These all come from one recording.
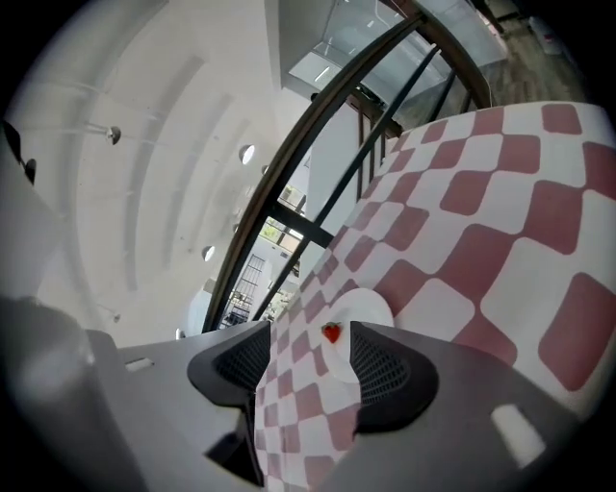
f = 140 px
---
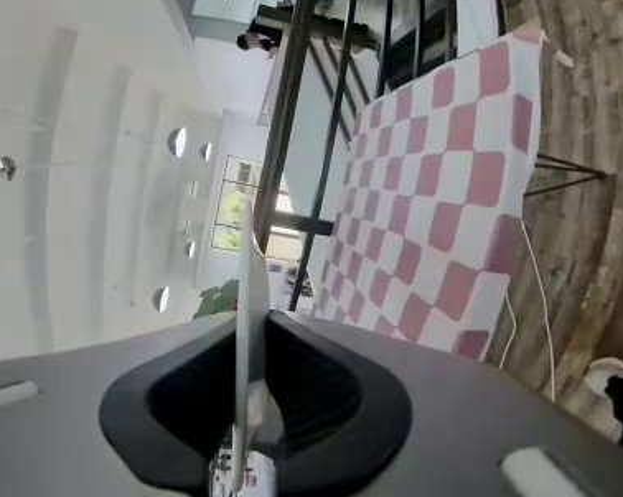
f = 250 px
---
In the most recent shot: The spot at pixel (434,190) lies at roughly 47.3 centimeters from the camera.
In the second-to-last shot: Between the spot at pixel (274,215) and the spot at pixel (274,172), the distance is 14.2 centimeters.
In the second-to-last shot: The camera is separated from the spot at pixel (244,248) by 48.3 centimeters.
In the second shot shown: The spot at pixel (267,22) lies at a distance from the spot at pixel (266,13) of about 8.7 centimeters.
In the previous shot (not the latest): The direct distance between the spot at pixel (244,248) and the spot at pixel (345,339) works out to 41.5 centimeters.
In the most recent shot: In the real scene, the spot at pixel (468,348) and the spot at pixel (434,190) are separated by 28.7 centimeters, point to point.
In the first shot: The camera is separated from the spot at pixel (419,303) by 15.8 centimeters.
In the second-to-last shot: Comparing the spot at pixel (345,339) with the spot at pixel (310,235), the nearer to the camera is the spot at pixel (345,339).
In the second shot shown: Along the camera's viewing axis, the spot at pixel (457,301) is 40.9 centimeters out.
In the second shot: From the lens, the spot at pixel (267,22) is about 176.0 centimeters away.
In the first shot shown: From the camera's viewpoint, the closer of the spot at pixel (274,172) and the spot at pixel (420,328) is the spot at pixel (420,328).
